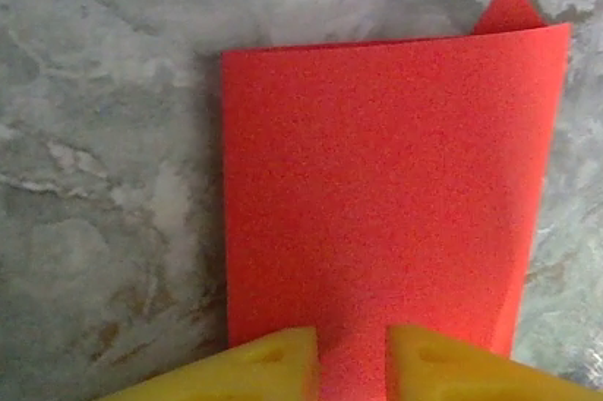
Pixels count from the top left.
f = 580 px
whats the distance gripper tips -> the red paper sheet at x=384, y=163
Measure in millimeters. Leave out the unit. 33
